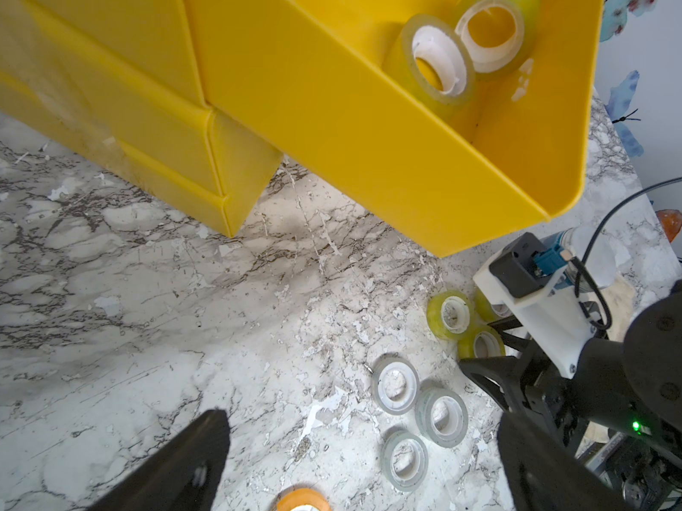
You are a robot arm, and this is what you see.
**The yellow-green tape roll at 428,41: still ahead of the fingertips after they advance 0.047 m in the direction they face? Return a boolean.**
true

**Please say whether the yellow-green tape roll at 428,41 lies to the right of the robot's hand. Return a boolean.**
true

